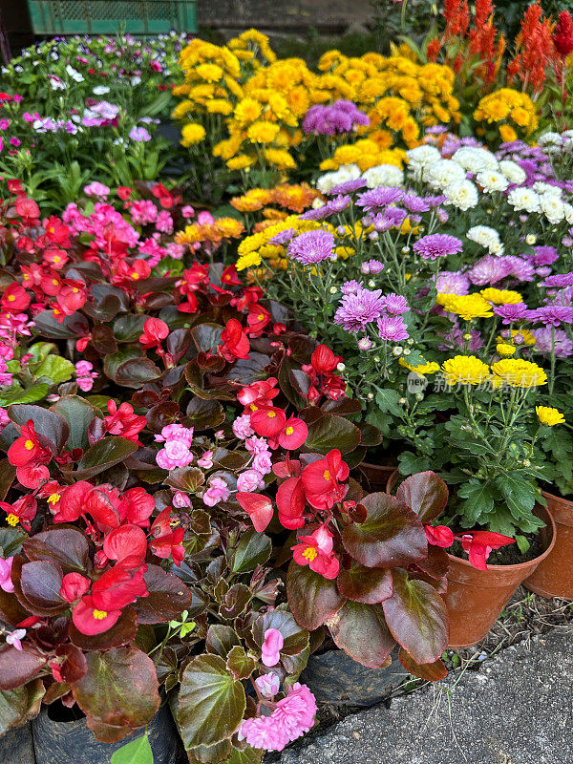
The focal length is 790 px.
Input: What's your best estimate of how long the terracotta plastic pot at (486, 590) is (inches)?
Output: 6.0 in or so.
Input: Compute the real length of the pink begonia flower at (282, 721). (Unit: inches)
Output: around 2.4 in
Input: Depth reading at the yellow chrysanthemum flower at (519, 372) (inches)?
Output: Looks like 25.6 in.
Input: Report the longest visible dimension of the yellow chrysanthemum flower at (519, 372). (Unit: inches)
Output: Somewhere around 1.8 in.
